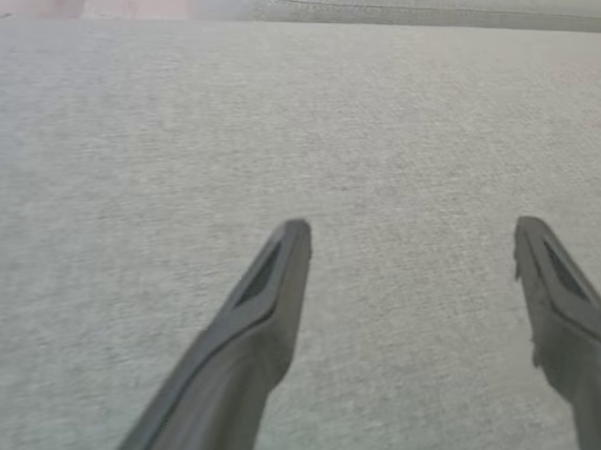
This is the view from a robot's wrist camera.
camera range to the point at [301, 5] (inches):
20.1
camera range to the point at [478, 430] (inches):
5.6
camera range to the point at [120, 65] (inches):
11.1
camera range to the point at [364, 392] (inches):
5.9
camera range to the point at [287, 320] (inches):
3.4
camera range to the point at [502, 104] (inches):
10.4
